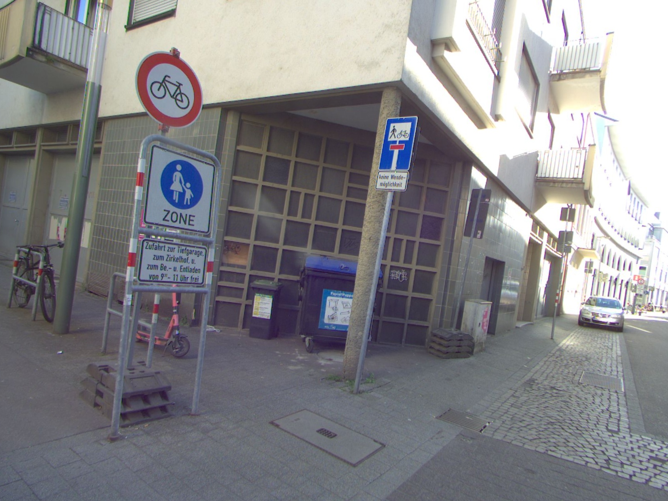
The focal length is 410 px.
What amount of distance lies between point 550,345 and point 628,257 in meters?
57.1

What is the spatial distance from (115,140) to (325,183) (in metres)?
4.81

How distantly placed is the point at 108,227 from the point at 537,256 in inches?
554

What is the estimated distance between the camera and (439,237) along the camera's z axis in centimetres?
780

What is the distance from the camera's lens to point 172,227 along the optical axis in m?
3.30

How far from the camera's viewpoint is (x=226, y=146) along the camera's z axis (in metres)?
7.13

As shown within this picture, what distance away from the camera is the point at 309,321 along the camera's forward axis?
6.25 meters

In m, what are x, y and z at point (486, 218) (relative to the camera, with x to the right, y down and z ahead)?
(2.73, -0.55, 7.23)

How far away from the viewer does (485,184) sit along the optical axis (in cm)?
852

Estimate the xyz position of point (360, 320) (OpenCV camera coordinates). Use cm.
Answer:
(34, 85, 514)

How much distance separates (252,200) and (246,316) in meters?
1.96

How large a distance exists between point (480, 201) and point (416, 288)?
1.95 meters

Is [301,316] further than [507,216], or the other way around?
[507,216]

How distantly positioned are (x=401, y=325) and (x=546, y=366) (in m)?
3.21

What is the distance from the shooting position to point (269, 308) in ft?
22.3

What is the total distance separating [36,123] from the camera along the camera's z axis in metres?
11.3

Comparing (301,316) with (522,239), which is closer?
(301,316)

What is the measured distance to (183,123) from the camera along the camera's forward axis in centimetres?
371

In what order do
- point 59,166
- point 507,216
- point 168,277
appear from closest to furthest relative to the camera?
point 168,277, point 507,216, point 59,166

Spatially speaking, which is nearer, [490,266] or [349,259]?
[349,259]

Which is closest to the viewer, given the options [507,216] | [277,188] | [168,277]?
[168,277]

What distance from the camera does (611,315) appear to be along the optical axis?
17.4 meters

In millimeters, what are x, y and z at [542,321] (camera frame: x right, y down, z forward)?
(9031, 2957, 17264)
